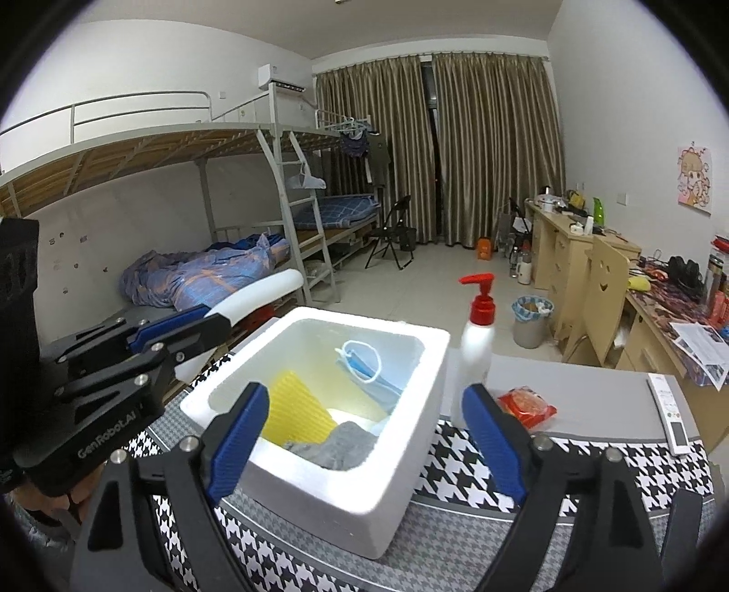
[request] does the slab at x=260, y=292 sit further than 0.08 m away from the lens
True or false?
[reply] true
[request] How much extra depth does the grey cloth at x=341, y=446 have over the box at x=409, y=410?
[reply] approx. 0.056 m
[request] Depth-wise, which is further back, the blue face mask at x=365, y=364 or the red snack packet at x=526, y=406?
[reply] the red snack packet
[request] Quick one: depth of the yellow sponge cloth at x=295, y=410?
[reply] approx. 0.275 m
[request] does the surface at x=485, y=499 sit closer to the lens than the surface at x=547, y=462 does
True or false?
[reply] false
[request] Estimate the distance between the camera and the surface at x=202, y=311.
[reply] approx. 0.156 m
